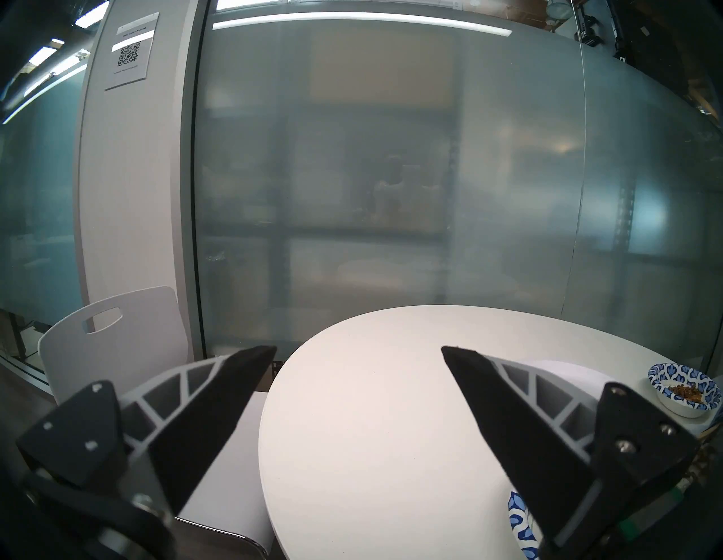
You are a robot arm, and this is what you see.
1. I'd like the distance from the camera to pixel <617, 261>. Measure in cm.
89.1 centimeters.
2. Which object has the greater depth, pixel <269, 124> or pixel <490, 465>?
Pixel <269, 124>.
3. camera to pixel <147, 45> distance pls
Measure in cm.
71.0 centimeters.
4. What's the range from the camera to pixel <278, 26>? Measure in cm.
76.3 centimeters.
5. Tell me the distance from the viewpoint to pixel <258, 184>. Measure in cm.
88.3 centimeters.
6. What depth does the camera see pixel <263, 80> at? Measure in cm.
80.6 centimeters.
